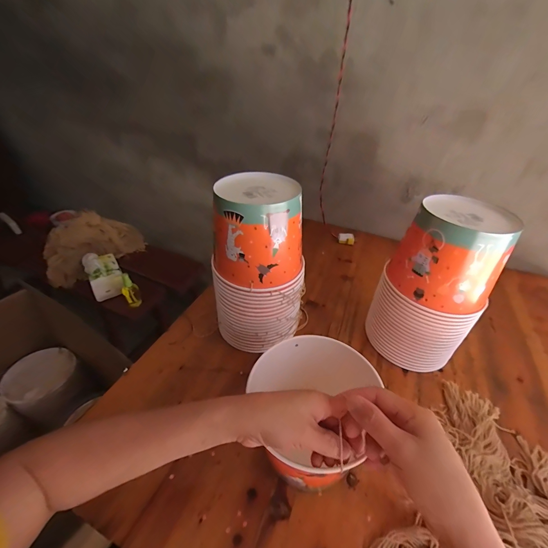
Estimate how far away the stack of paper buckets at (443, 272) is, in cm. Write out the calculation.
Endpoints: (475, 199), (397, 366)
Actual size ~ 31.1 cm
Apparent size = sqrt((475 - 397)**2 + (366 - 199)**2) = 184 px
Focal length ~ 280 px
Distance = focal length * actual size / apparent size = 280 * 31.1 / 184 = 47.3 cm
